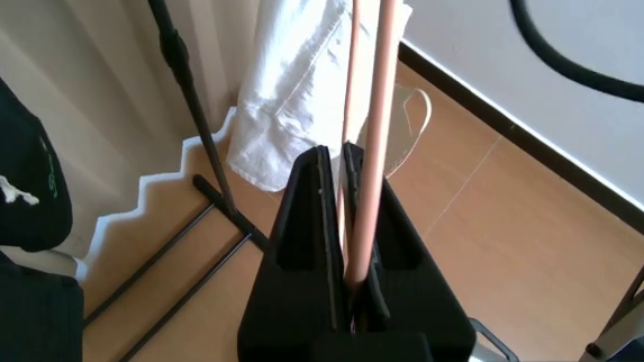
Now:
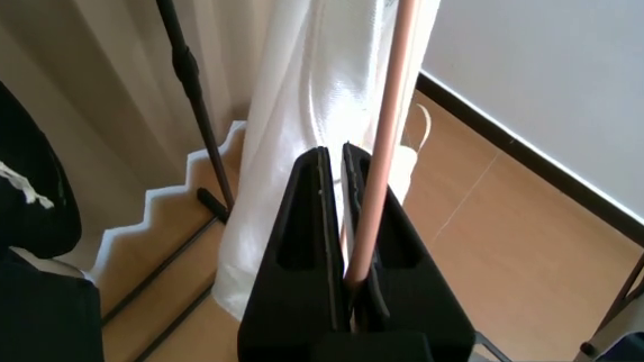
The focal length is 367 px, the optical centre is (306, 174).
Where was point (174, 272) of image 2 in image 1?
[171, 259]
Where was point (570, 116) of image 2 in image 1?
[573, 101]
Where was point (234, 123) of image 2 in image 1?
[230, 109]
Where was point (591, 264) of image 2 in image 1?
[590, 251]
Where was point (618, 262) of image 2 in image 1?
[617, 250]
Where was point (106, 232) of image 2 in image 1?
[99, 219]
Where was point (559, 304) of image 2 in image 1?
[556, 290]
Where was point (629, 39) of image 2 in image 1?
[639, 21]
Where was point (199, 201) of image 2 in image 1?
[195, 187]
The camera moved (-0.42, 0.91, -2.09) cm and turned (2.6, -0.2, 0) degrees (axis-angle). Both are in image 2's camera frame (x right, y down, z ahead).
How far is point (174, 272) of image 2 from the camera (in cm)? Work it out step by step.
Match in image 1: (171, 259)
Lens distortion: small
With the camera's turn undone = (171, 259) rotated by (-2.6, 0.2, 0) degrees = (171, 277)
Parallax in y = 277 - 272 = 5 px, too small to triangulate
Depth by eye ≈ 119.9 cm
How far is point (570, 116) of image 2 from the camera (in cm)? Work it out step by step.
Match in image 1: (573, 101)
Lens distortion: small
With the camera's turn undone = (573, 101) rotated by (-2.6, 0.2, 0) degrees = (573, 118)
Parallax in x = 573 - 570 = 3 px, too small to triangulate
Depth by eye ≈ 117.9 cm
